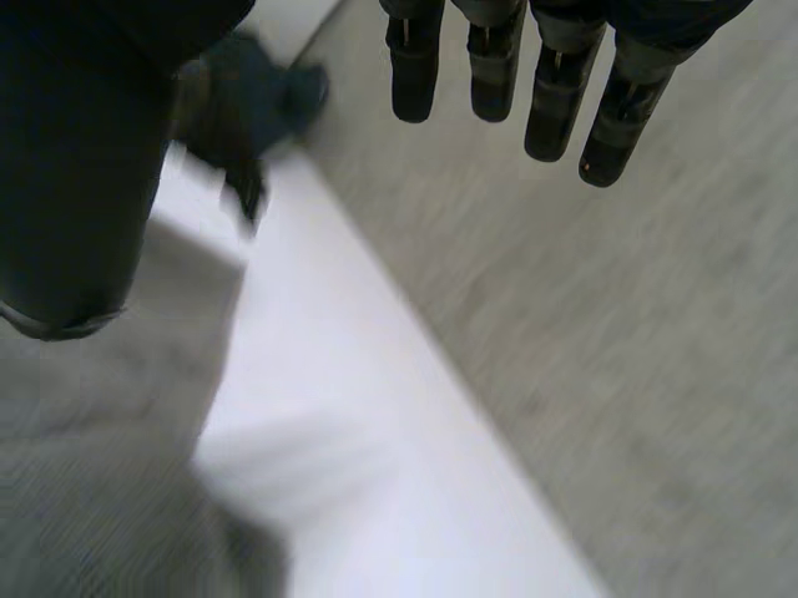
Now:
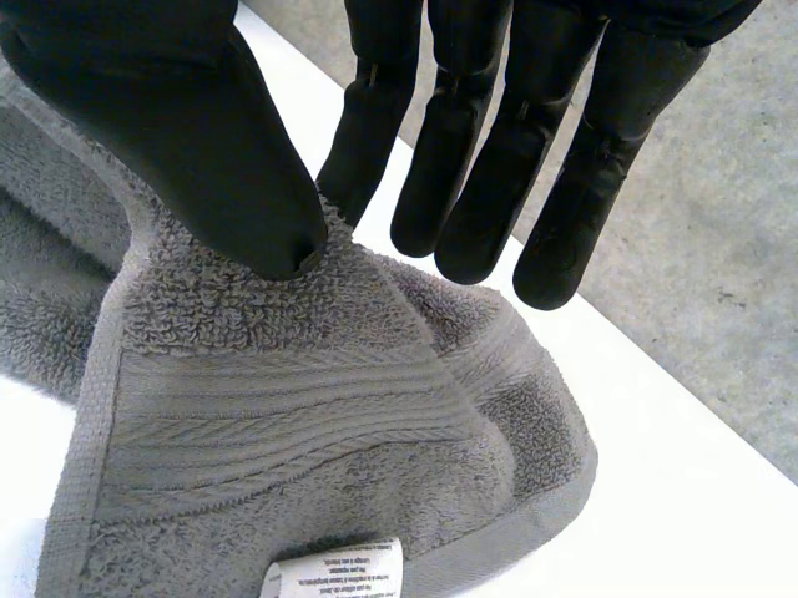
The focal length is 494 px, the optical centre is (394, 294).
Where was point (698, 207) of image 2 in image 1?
[638, 444]
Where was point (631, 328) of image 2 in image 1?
[567, 530]
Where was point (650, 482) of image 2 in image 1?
out of view
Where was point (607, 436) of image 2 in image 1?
out of view
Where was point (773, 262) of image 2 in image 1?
[690, 509]
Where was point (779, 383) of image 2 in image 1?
out of view
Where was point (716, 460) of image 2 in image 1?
out of view
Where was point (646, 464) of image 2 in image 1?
out of view
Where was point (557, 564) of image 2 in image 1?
out of view
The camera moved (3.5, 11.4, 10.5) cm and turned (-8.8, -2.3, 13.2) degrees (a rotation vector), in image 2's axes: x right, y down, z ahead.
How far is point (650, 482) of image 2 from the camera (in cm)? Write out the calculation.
In image 1: out of view, so can't triangulate
Estimated depth: about 36.7 cm
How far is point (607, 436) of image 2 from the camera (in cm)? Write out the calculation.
In image 1: out of view, so can't triangulate
Estimated depth: about 38.3 cm
